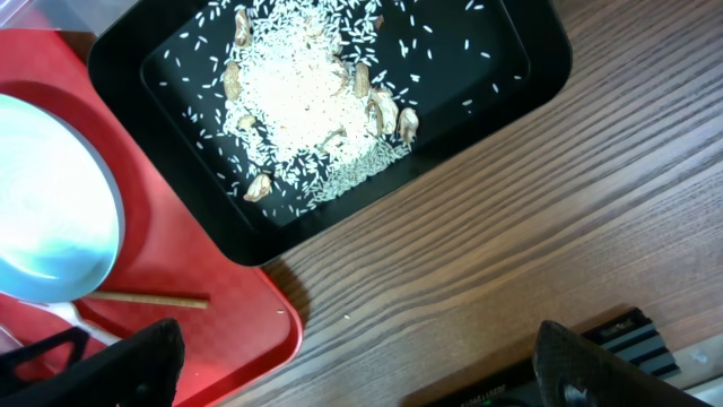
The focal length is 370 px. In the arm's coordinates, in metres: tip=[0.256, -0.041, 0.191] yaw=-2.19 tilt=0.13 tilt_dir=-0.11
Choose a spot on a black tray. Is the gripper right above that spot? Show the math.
Black tray: at (513, 29)
Going straight down, the gripper lands at: (376, 168)
Gap right in the picture ≈ 0.090 m
Gap up in the picture ≈ 0.099 m
Picture right, in the arm's axes = (cos(yaw), sin(yaw)) = (cos(-2.19), sin(-2.19)) = (-0.580, -0.814)
Picture up, in the arm's axes = (-sin(yaw), cos(yaw)) = (0.814, -0.580)
Move = gap right × picture right + gap up × picture up = 0.090 × (-0.580, -0.814) + 0.099 × (0.814, -0.580) = (0.028, -0.131) m
New position = tip + move = (0.256, -0.041) + (0.028, -0.131) = (0.284, -0.172) m
Length of the move = √(0.028² + (-0.131)²) = 0.134 m
Lined up (within 0.02 m)? 0.134 ≥ 0.02, so no
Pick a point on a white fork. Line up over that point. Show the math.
White fork: at (63, 310)
Going straight down, the gripper lands at: (376, 168)
Gap right in the picture ≈ -0.299 m
Gap up in the picture ≈ -0.147 m
Picture right, in the arm's axes = (cos(yaw), sin(yaw)) = (cos(-2.19), sin(-2.19)) = (-0.580, -0.814)
Picture up, in the arm's axes = (-sin(yaw), cos(yaw)) = (0.814, -0.580)
Move = gap right × picture right + gap up × picture up = -0.299 × (-0.580, -0.814) + (-0.147) × (0.814, -0.580) = (0.054, 0.329) m
New position = tip + move = (0.256, -0.041) + (0.054, 0.329) = (0.310, 0.288) m
Length of the move = √(0.054² + 0.329²) = 0.333 m
Lined up to begin with (within 0.02 m)? 0.333 ≥ 0.02, so no
